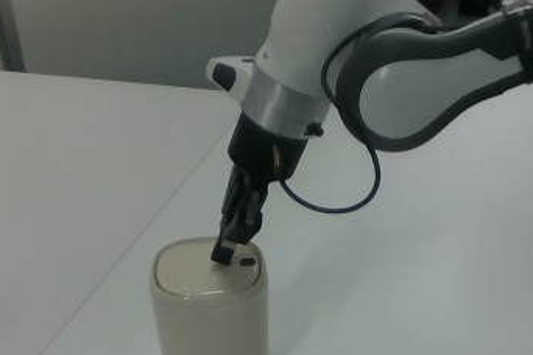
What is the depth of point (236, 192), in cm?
98.6
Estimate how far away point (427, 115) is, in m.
0.801
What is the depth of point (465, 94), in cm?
79.5
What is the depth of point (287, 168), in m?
0.959
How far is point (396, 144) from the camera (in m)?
0.825
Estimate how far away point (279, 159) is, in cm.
94.6
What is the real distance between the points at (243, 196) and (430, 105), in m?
0.238
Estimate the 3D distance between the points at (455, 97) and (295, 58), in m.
0.165
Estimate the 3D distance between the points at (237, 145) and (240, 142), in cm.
0.6
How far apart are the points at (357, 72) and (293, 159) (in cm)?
16.6
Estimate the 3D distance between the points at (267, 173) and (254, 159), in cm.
1.9
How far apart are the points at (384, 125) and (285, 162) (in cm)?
16.3
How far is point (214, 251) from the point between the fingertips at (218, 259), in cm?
1.7
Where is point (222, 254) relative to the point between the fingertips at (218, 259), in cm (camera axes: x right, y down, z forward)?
0.4, -0.4, -2.0
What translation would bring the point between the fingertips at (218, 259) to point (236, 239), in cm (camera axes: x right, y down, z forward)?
1.9, -1.9, -5.2
